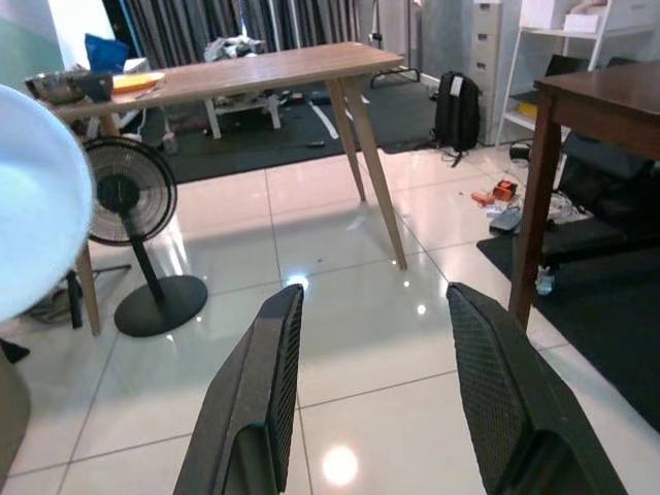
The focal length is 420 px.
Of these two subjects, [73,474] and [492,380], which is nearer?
[492,380]

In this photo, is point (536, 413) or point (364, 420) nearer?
point (536, 413)

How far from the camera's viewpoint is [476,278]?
1321 millimetres

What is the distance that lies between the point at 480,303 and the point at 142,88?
1.245 m

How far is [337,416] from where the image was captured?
0.967 meters

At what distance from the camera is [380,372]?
105.6 centimetres

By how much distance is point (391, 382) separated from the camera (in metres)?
1.027

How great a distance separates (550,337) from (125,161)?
124.9 cm

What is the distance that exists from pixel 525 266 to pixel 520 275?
3.0 cm

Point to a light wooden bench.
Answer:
(237, 70)

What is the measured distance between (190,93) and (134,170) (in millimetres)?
312

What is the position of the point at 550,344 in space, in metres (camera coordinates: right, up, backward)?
(0.565, -0.268, -1.070)

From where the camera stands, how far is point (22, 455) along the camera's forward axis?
3.271 feet

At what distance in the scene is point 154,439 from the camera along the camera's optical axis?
0.979m

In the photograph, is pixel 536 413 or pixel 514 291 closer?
pixel 536 413

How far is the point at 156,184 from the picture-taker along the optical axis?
119.5 centimetres

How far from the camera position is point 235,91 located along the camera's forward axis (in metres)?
1.035

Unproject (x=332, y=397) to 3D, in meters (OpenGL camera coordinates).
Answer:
(0.006, -0.380, -1.012)
